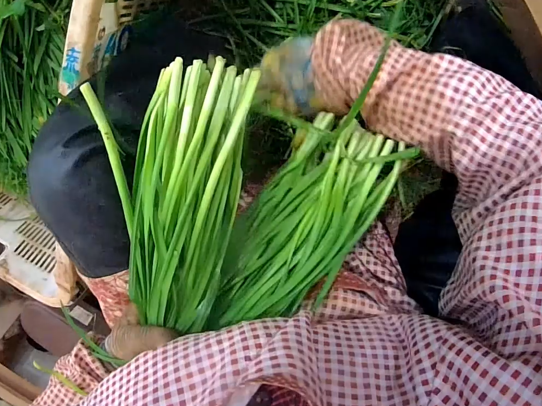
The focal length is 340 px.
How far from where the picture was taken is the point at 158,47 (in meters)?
0.401

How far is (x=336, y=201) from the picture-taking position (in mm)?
272

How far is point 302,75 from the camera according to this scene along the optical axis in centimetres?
29.0

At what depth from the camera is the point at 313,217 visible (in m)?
0.271

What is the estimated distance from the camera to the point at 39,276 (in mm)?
508

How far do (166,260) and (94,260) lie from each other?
8.9 cm

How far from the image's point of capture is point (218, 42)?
48.5 cm

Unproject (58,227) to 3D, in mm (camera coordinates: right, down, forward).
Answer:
(-175, 27, 239)

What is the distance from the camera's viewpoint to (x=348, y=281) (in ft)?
0.978

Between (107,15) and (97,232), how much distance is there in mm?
244

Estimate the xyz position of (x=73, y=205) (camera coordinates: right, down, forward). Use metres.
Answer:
(-0.152, 0.007, 0.229)

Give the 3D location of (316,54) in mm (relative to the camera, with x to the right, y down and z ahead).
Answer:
(42, -125, 266)

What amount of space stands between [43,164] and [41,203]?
35 millimetres

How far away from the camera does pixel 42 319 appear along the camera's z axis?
0.666m

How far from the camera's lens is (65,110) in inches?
9.36
